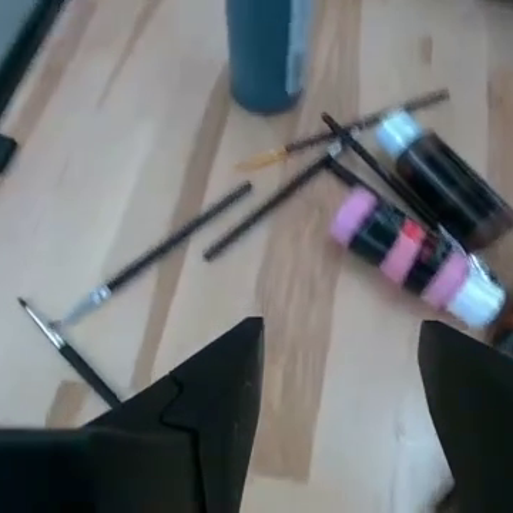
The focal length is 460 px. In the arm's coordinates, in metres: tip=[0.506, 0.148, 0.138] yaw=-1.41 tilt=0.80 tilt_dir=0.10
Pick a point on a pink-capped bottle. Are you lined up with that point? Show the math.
Pink-capped bottle: pixel (415, 257)
Spot straight below the gripper: (301, 412)
Error right in the picture ≈ 0.059 m
Error up in the picture ≈ 0.076 m
Picture right, in the arm's axes = (cos(yaw), sin(yaw)) = (cos(-1.41), sin(-1.41)) = (0.160, -0.987)
Picture up, in the arm's axes = (-sin(yaw), cos(yaw)) = (0.987, 0.160)
Move = error right · picture right + error up · picture up = 0.059 · (0.160, -0.987) + 0.076 · (0.987, 0.160) = (0.084, -0.046) m
New position = tip + move = (0.506, 0.148) + (0.084, -0.046) = (0.590, 0.102) m
Distance to move = √(0.084² + (-0.046)²) = 0.096 m
Lined up (within 0.02 m)? 0.096 ≥ 0.02, so no
